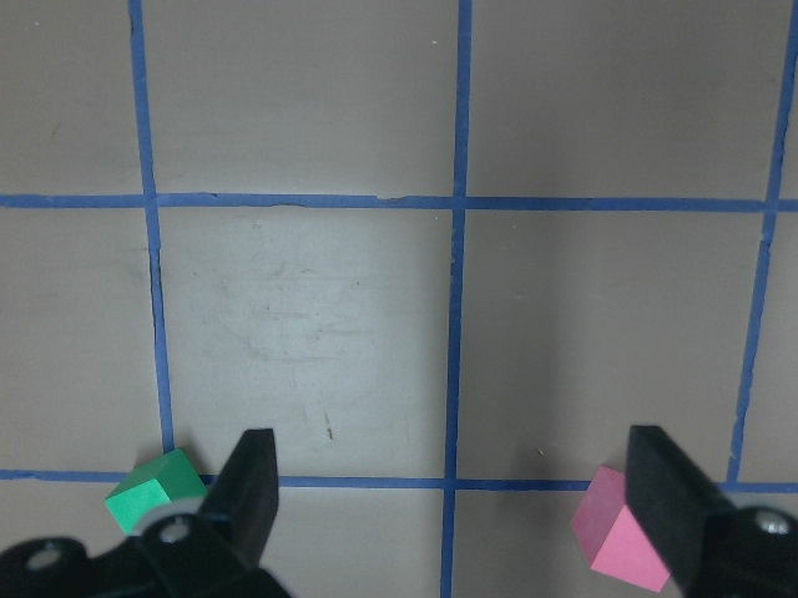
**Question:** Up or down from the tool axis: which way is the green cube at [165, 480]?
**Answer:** Down.

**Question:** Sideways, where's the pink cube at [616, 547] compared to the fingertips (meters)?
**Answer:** Right by 0.140 m.

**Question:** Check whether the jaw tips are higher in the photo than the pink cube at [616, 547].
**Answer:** Yes.

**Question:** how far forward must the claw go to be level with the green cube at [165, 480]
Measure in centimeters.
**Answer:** About 26.7 cm.

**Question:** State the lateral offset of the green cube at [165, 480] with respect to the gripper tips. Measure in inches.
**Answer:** Left by 8.3 in.

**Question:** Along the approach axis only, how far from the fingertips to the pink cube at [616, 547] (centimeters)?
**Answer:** About 24.9 cm.

